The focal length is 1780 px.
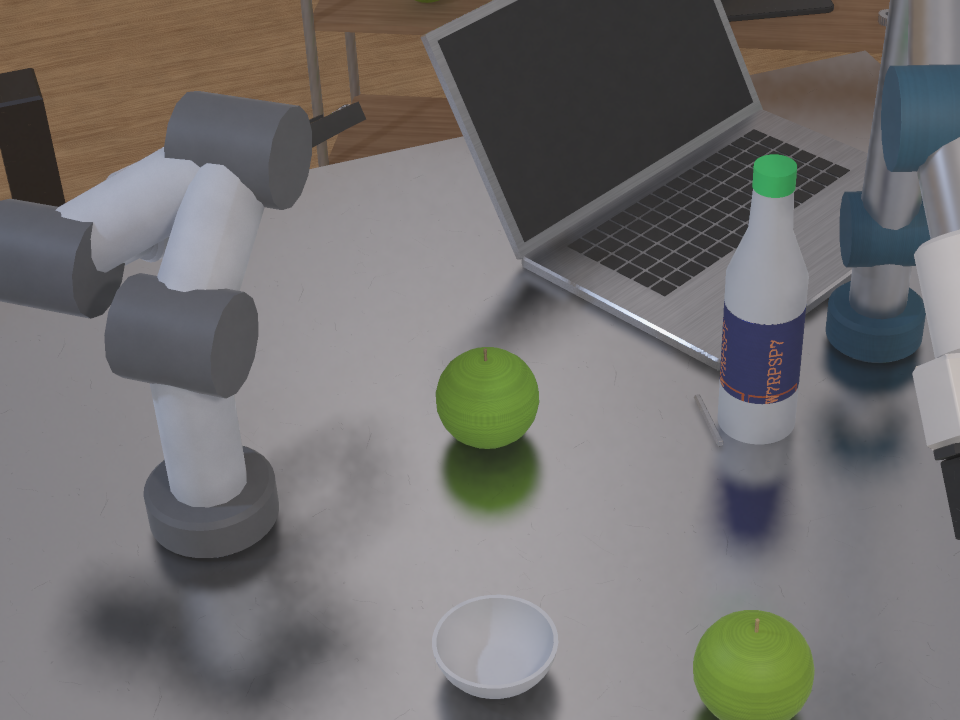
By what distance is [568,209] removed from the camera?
1580 millimetres

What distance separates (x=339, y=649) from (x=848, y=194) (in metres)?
0.530

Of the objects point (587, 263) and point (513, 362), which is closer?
point (513, 362)

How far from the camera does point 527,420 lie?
133.9 centimetres

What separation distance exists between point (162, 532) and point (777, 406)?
0.465 meters

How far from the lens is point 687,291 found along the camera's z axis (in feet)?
4.915

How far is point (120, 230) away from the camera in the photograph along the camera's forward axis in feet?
4.033

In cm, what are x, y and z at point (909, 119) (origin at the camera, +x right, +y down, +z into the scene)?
(23.3, -13.0, 96.4)

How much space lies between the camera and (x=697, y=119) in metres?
1.678

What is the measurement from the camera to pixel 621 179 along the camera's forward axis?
161.9 centimetres

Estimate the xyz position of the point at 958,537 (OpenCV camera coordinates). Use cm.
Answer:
(25.5, 9.5, 94.6)

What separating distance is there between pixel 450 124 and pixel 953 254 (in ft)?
5.192

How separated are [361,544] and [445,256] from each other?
1.203ft

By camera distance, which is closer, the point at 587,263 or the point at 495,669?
the point at 495,669

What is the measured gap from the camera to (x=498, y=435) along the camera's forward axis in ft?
4.366

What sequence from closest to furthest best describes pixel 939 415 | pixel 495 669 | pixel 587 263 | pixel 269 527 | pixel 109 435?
pixel 939 415
pixel 495 669
pixel 269 527
pixel 109 435
pixel 587 263

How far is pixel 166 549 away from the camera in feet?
4.242

